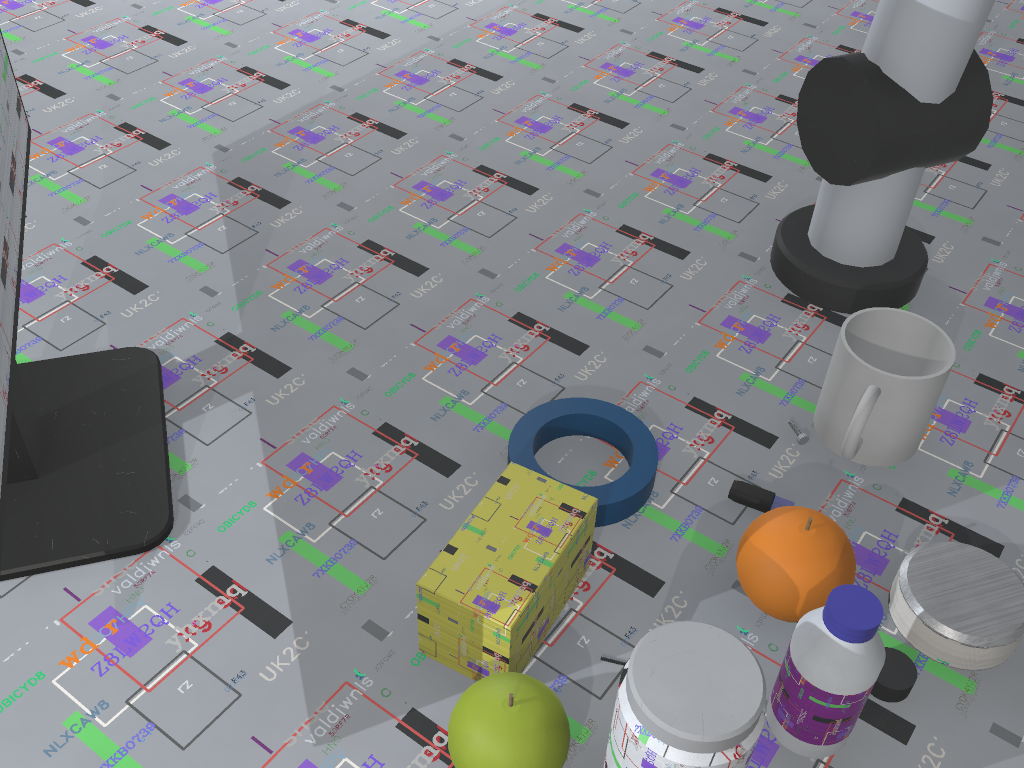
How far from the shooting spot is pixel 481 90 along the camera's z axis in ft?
4.128

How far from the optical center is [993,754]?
2.119 ft

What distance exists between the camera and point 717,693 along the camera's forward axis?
519 mm

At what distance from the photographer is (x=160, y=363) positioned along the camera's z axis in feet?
2.860

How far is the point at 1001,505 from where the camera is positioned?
79.7cm

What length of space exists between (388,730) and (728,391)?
403 mm

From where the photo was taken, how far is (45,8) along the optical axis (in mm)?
1385

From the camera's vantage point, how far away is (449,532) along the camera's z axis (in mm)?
760

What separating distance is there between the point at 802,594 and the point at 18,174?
671 millimetres

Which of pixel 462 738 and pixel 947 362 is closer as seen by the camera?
pixel 462 738

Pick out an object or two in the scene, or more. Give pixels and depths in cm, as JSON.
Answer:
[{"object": "bottle", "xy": [828, 673], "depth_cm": 58.6}]

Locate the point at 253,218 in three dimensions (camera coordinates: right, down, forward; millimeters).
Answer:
(-254, -163, 1044)

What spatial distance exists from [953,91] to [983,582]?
40.1cm

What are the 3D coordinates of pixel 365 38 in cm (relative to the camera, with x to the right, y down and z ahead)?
(-18.7, -44.0, 135.2)

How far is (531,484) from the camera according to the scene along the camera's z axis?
2.287 feet

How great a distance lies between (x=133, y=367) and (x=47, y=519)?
16.2cm

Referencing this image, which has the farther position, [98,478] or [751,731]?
[98,478]

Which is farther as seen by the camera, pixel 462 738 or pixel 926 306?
pixel 926 306
